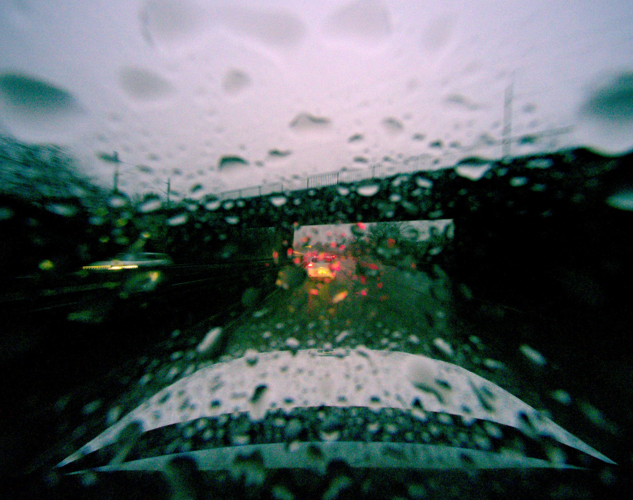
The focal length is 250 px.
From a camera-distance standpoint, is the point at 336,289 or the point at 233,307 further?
the point at 336,289

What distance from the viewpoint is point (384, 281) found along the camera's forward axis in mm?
18739

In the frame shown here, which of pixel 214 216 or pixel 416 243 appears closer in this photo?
pixel 214 216

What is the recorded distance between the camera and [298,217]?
76.2ft

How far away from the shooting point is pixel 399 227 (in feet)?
145

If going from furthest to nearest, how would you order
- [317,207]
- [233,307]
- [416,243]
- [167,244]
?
[416,243] → [167,244] → [317,207] → [233,307]

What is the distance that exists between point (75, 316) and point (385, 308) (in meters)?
6.38

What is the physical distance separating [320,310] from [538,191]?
12.2 m

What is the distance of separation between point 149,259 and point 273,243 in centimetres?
1004

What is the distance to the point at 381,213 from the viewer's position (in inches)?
763

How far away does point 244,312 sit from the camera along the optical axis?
6821 millimetres

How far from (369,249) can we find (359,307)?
12474 millimetres

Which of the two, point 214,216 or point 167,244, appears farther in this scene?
point 167,244

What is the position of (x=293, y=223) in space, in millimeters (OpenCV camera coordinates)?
(-2443, -2946, 28247)

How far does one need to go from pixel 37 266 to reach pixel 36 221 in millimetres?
5717

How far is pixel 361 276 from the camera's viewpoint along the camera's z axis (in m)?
19.1

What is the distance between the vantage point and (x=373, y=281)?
745 inches

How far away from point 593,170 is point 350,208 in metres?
12.1

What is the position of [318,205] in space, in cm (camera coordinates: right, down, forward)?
(19, -344, 1955)

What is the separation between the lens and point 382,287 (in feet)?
61.8

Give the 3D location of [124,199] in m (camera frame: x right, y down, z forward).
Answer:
(-20.49, -5.32, 27.85)

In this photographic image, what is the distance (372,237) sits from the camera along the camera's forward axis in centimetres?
1912

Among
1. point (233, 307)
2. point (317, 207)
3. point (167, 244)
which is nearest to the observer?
point (233, 307)
